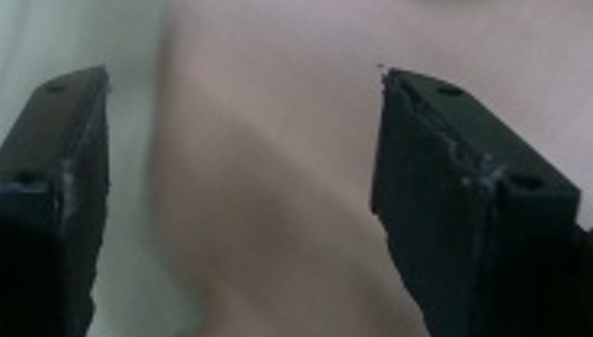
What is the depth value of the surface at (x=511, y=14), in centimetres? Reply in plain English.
The distance from the camera to the surface at (x=511, y=14) is 14 cm.

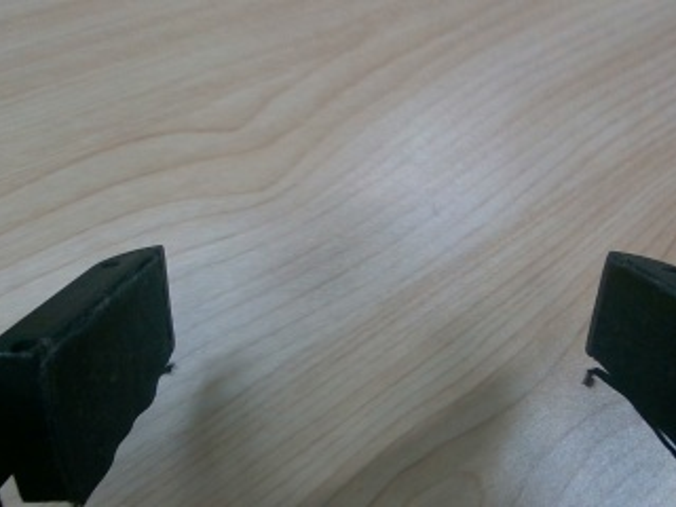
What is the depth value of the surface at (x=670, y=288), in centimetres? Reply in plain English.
The distance from the camera to the surface at (x=670, y=288) is 7 cm.

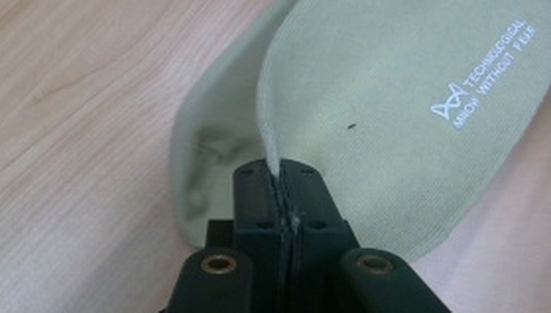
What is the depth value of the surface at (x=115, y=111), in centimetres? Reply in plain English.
The distance from the camera to the surface at (x=115, y=111) is 18 cm.

